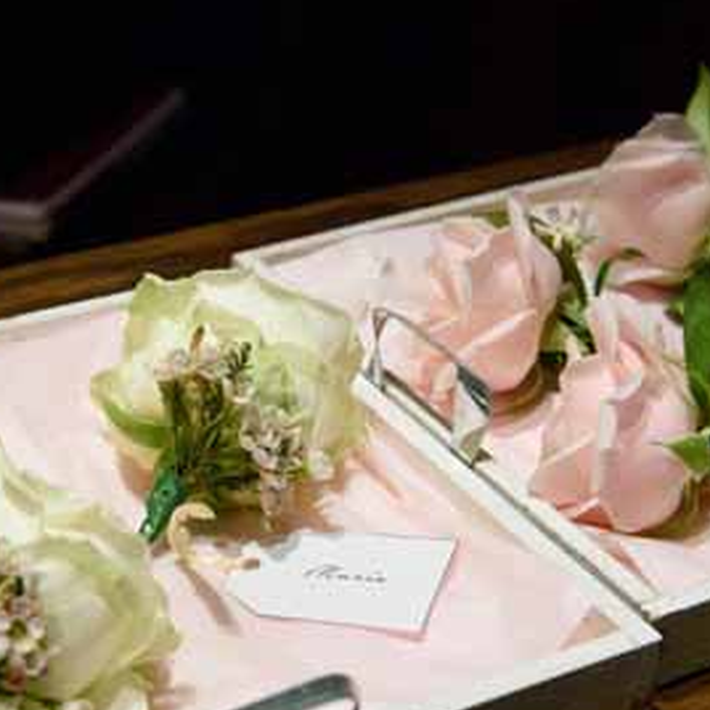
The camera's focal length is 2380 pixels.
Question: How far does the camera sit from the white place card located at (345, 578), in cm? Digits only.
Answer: 61.7

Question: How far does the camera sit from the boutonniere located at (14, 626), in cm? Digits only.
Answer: 52.7

